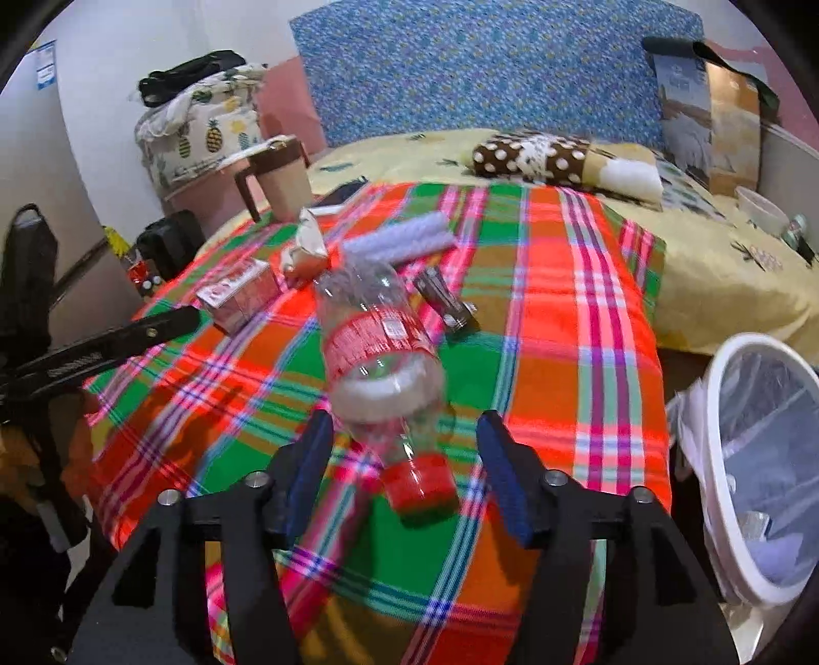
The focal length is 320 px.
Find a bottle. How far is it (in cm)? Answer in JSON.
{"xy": [385, 372], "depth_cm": 13.6}
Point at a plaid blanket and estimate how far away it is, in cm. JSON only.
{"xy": [561, 354], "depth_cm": 18.6}
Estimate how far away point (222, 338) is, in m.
0.27
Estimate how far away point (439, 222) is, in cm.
28.6
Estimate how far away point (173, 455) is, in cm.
17.5
